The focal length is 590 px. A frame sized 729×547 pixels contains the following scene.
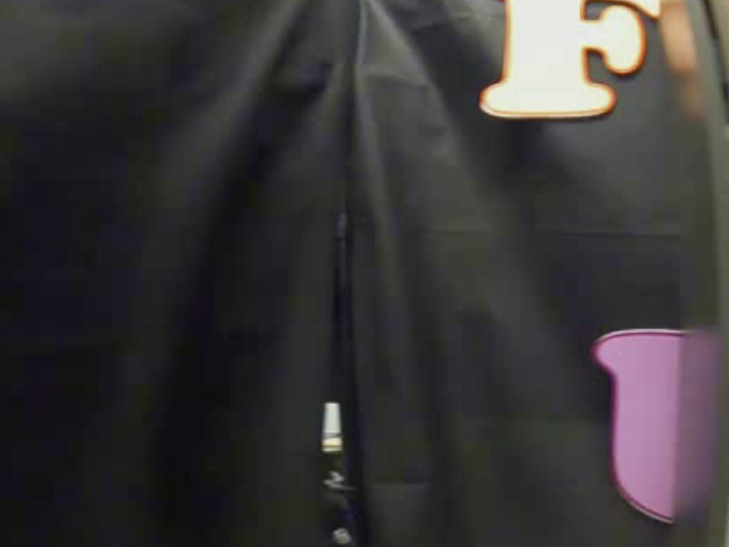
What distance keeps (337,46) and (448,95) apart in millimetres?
189

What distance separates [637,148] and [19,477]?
807 mm

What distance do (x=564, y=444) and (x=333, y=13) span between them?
802 mm

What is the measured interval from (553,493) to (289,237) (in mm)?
521

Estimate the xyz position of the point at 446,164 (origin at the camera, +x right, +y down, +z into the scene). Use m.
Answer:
(0.109, -0.180, 0.817)

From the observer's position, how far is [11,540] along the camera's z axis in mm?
376

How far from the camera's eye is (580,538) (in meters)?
0.673

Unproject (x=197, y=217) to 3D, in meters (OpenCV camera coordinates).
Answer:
(-0.176, -0.073, 0.596)

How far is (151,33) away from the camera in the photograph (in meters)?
0.534

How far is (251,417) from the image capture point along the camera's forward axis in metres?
0.671

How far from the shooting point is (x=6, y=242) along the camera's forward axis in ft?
1.370

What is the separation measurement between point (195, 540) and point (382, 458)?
0.290 metres

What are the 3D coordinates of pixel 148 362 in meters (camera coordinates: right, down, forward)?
(-0.211, 0.085, 0.530)

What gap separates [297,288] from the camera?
2.423 feet

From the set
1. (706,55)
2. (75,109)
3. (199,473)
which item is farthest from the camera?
(199,473)

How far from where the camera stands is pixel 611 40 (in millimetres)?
727

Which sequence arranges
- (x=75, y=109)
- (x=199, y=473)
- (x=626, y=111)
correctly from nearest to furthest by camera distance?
(x=75, y=109) → (x=199, y=473) → (x=626, y=111)

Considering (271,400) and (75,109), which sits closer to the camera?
(75,109)

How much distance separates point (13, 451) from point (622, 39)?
2.945 ft

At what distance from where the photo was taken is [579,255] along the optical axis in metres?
0.728

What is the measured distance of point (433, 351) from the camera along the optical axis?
777mm

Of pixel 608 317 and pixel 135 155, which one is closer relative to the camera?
pixel 135 155

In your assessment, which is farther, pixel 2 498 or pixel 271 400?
pixel 271 400
